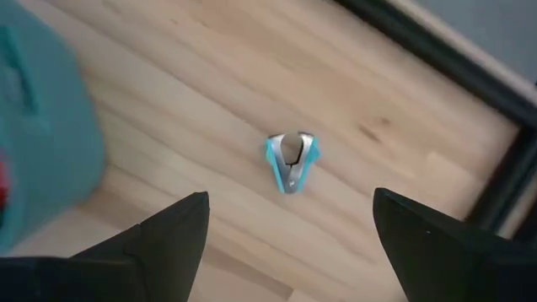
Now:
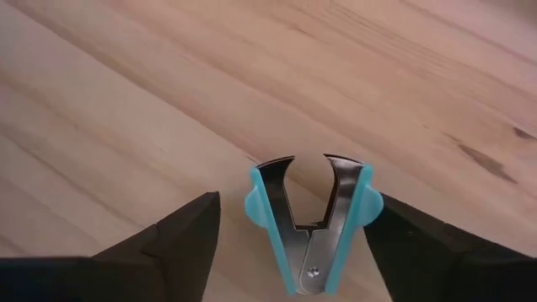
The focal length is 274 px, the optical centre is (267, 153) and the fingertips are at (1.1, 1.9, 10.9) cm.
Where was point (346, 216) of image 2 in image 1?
[306, 159]
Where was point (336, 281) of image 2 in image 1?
[302, 185]
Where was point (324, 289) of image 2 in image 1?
[296, 191]
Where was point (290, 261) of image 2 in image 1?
[283, 178]
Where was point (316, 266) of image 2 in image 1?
[293, 180]
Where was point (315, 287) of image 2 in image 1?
[291, 190]
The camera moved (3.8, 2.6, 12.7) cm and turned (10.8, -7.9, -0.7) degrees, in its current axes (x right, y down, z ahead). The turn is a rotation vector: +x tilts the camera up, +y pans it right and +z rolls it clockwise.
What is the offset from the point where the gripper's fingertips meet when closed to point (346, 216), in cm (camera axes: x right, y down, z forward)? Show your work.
Same point in image 1: (306, 159)
Lens distortion: small
Corrected for the turn = (306, 159) rotated by (-10.8, 7.9, 0.7) degrees = (347, 213)
Shift in y = 213 − 216 = -3 px, too small to triangulate
Estimated depth ≈ 9.8 cm
Right of the camera = (x − centre x) × depth ÷ focal length = (346 − 267) × 9.8 ÷ 274 = 2.8 cm
Down from the camera = (y − centre y) × depth ÷ focal length = (216 − 153) × 9.8 ÷ 274 = 2.3 cm
Offset = (right, down, depth) − fingertips = (2.8, 2.3, 9.8) − (1.1, 1.9, 10.9) = (1.7, 0.4, -1.1) cm
If I closed now, would that point be between the fingertips? yes
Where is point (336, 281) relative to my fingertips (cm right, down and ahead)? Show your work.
Same point in image 1: (302, 185)
Lens distortion: small, but the parallax is too slight for a reliable depth
Estimated depth ≈ 10.3 cm
Right of the camera = (x − centre x) × depth ÷ focal length = (336 − 267) × 10.3 ÷ 274 = 2.6 cm
Down from the camera = (y − centre y) × depth ÷ focal length = (281 − 153) × 10.3 ÷ 274 = 4.8 cm
Offset = (right, down, depth) − fingertips = (2.6, 4.8, 10.3) − (1.1, 1.9, 10.9) = (1.5, 2.9, -0.6) cm
If I closed now, would that point be between the fingertips? no
